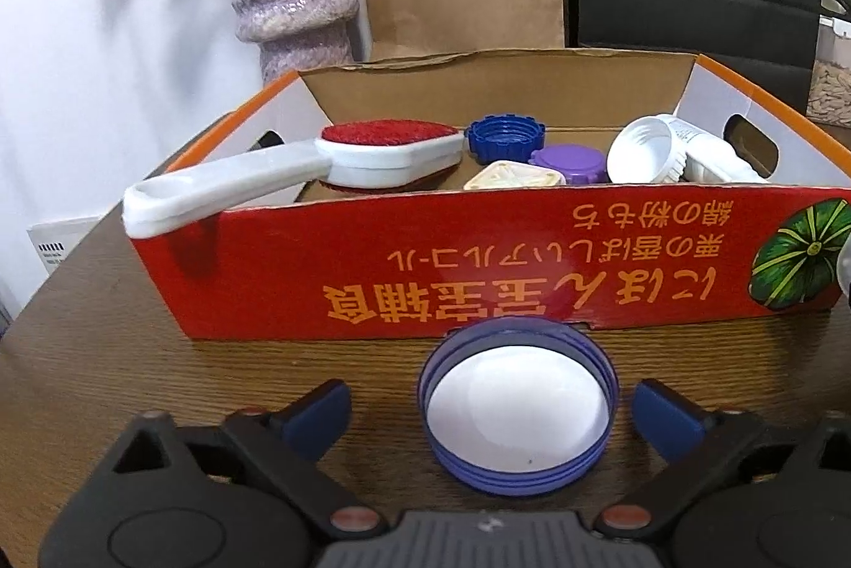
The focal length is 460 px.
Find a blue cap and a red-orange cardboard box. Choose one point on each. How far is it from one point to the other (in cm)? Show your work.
Blue cap: at (507, 136), depth: about 32.0 cm
Red-orange cardboard box: at (314, 262), depth: about 15.8 cm
Offset in the image plane: about 11.8 cm
Depth offset = 32.0 - 15.8 = 16.2 cm
Total distance = sqrt(offset in the image plane^2 + depth offset^2) = sqrt(11.8^2 + 16.2^2) = 20.0 cm
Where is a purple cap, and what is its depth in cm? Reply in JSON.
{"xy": [583, 164], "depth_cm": 26.8}
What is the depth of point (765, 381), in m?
0.159
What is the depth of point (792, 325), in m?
0.181
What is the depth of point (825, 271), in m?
0.168
